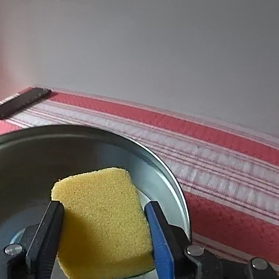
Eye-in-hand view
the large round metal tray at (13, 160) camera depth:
22.5cm
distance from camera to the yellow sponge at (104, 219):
10.7cm
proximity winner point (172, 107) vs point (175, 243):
point (175, 243)
